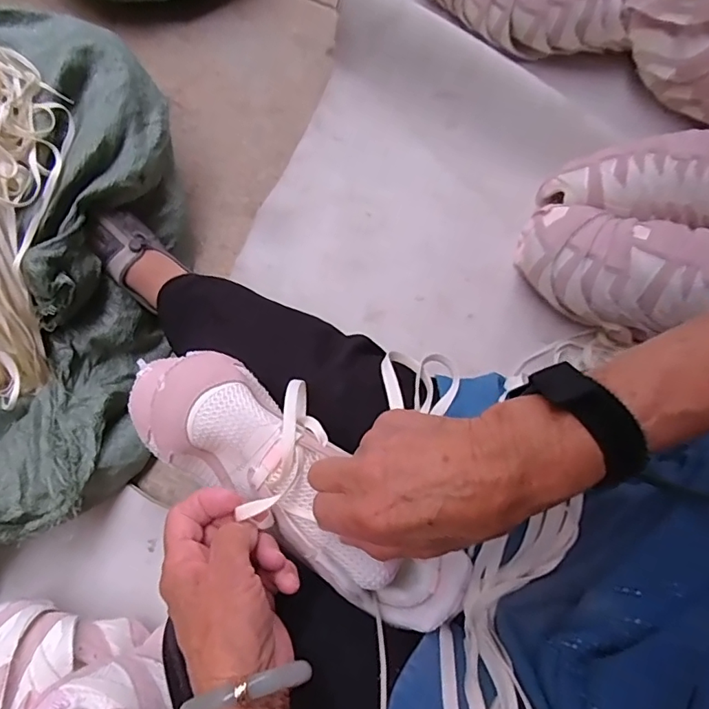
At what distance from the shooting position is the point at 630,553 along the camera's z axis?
0.353 metres

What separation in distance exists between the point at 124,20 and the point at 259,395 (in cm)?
97.3

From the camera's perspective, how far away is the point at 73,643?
1.610 feet

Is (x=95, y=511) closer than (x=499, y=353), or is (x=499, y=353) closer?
(x=95, y=511)

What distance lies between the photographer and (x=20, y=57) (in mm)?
575

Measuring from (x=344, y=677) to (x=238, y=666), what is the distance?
0.102 m

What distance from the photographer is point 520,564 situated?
14.56 inches

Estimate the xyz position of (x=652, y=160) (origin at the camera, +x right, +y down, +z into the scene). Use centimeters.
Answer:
(40.5, -26.8, 79.0)

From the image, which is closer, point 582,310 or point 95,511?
point 95,511

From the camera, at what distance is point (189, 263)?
0.776 metres

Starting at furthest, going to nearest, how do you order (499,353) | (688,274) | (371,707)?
(499,353) → (688,274) → (371,707)

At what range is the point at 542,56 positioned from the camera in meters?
1.048

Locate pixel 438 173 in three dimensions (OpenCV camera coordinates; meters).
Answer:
(0.135, -0.310, 0.921)

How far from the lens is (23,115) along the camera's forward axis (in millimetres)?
553

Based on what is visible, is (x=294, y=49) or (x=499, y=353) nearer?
(x=499, y=353)

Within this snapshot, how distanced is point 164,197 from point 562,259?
1.852 feet

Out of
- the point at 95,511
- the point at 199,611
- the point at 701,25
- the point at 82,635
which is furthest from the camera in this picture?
the point at 701,25

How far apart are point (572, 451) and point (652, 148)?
73.8 centimetres

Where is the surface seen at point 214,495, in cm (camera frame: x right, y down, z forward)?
(-8.6, 8.6, 29.7)

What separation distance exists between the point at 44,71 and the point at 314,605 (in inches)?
25.76

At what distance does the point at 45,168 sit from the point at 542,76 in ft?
2.695

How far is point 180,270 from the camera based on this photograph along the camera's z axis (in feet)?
2.183

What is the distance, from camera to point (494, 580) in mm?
372
